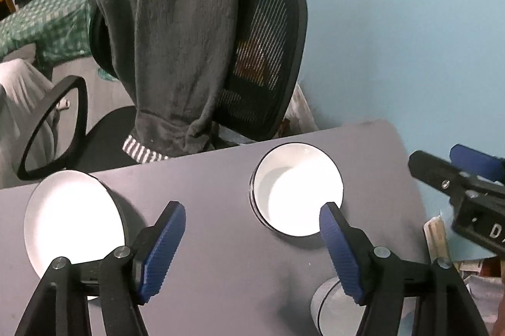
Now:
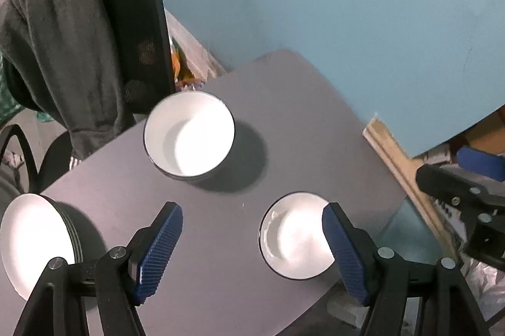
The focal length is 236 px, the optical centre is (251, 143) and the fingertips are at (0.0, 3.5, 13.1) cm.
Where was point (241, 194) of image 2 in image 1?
[311, 253]
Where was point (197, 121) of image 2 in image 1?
[299, 171]
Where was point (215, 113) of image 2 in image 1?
[324, 173]
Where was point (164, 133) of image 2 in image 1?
[267, 174]
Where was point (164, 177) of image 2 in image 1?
[252, 215]
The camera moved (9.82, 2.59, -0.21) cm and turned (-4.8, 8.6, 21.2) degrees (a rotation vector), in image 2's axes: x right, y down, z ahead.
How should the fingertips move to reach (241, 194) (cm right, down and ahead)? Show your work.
Same point in image 1: (311, 253)
Lens distortion: too large to triangulate
Depth ≈ 32.4 cm
Right of the camera = (x − centre x) × depth ÷ focal length = (241 − 251) × 32.4 ÷ 236 = -1.4 cm
Down from the camera = (y − centre y) × depth ÷ focal length = (194 − 143) × 32.4 ÷ 236 = 7.0 cm
Offset = (right, down, depth) − fingertips = (-1.4, 7.0, 32.4) − (0.0, 3.5, 13.1) = (-1.4, 3.5, 19.3) cm
Would the fingertips close on that exact spot? no
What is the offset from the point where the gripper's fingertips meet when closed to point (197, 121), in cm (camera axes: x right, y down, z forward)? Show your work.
Same point in image 1: (299, 171)
Lens distortion: small
Corrected for the turn = (299, 171) rotated by (4.8, -8.6, -21.2) degrees = (267, 139)
Shift in x = 267 − 197 = 70 px
Pixels from centre = 267 − 251 = 16 px
Depth = (focal length × move right − pixels from centre × move ahead) ÷ shift = (236 × 9.82 − 16 × (-0.21)) ÷ 70 = (2317.52 − (-3.36)) ÷ 70 = 2320.88 ÷ 70 = 33.2 cm
Right of the camera ≈ -7.8 cm
Down from the camera ≈ -3.1 cm
Offset = (right, down, depth) − fingertips = (-7.8, -3.1, 33.2) − (0.0, 3.5, 13.1) = (-7.8, -6.6, 20.1) cm
Would the fingertips close on that exact spot? no
